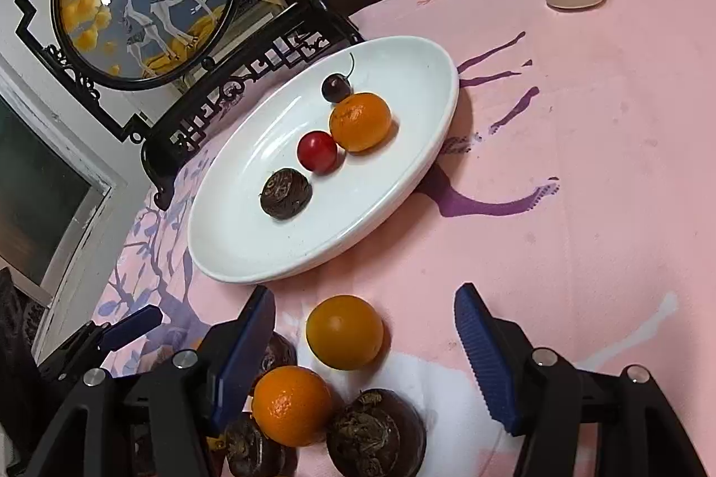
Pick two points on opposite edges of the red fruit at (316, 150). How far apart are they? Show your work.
Actual span: about 3.5 cm
Edges: (305, 134), (331, 172)
Span in pixels = sqrt((331 - 305)^2 + (172 - 134)^2) = 46 px
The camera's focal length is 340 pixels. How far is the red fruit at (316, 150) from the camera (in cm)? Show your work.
Distance = focal length * actual span / span in pixels = 340 * 3.5 / 46 = 25.9 cm
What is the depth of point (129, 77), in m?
0.39
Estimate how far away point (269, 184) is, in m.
0.25
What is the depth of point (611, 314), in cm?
10.6
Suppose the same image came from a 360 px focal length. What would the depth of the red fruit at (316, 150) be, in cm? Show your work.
Distance = focal length * actual span / span in pixels = 360 * 3.5 / 46 = 27.4 cm
